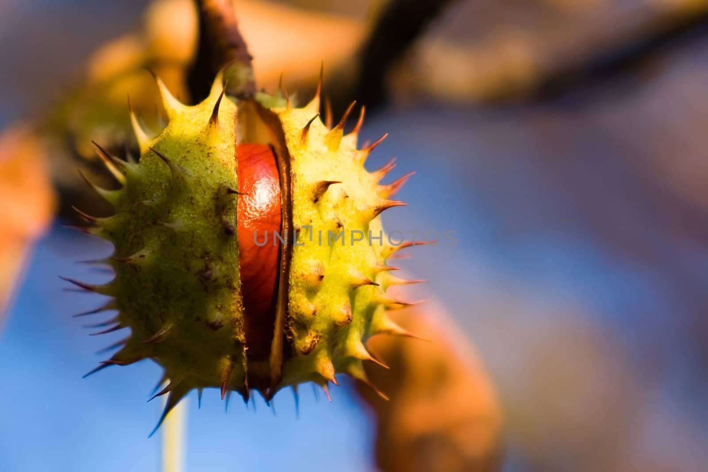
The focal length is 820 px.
teleop here, will the yellow spiky husk seen at (205,249) fit between the pads at 10 centimetres open?
Yes

Please determine how far apart the yellow spiky husk seen at (205,249) and the brown chestnut seed seen at (255,254) are.
0.8 centimetres

Tell me the actual length of the brown chestnut seed seen at (255,254).
3.3 centimetres

